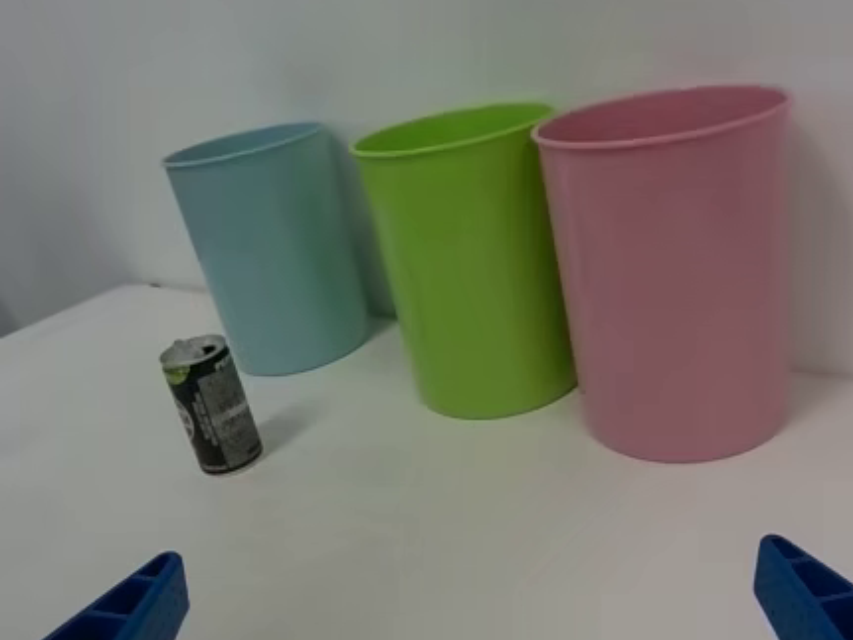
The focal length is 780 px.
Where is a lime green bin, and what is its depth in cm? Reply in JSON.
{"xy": [477, 256], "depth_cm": 53.7}
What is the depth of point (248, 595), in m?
0.48
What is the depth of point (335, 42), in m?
0.69
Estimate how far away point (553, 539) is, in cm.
47.1
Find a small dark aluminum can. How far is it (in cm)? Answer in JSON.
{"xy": [210, 405], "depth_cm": 58.6}
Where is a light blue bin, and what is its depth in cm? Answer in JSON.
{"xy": [270, 244], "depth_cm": 69.6}
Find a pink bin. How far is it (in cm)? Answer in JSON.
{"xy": [679, 272], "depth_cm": 43.9}
